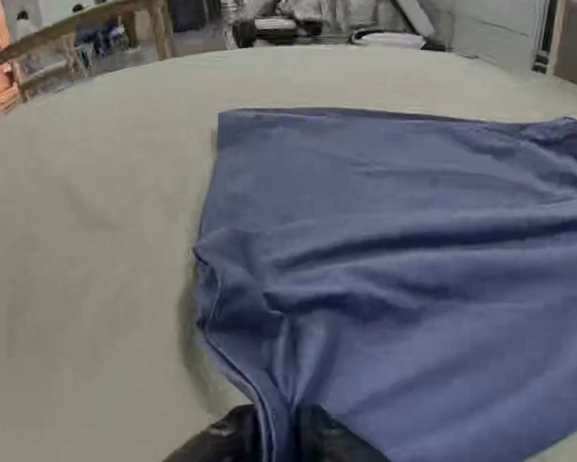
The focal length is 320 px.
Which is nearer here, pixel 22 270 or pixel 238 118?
pixel 22 270

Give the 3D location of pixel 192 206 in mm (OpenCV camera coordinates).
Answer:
(-68, -18, 221)

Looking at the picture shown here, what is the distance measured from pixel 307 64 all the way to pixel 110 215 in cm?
52.4

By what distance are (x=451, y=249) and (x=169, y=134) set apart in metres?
0.297

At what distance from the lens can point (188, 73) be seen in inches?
23.76

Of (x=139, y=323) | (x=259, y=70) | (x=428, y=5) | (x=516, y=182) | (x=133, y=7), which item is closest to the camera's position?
(x=139, y=323)

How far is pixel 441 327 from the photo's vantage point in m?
0.163

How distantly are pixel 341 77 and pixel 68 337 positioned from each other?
51.6cm

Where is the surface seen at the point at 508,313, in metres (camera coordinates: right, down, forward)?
(0.138, 0.047, 0.166)

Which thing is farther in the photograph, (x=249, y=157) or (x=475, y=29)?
(x=475, y=29)

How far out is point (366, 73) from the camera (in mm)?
524

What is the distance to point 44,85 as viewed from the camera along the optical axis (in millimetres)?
2170

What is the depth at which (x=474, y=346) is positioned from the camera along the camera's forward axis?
151 millimetres

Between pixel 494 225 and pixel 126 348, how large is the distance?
25.2cm

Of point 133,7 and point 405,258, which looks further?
point 133,7

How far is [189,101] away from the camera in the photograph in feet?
1.403

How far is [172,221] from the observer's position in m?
0.203

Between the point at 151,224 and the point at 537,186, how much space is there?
0.349 m

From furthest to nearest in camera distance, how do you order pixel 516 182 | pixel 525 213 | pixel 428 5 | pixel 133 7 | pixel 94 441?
1. pixel 428 5
2. pixel 133 7
3. pixel 516 182
4. pixel 525 213
5. pixel 94 441

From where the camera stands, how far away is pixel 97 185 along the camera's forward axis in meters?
0.255

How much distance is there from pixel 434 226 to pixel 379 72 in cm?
44.2

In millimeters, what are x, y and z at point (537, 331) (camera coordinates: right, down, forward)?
(154, 57, 153)

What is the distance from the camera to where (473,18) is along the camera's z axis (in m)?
2.286
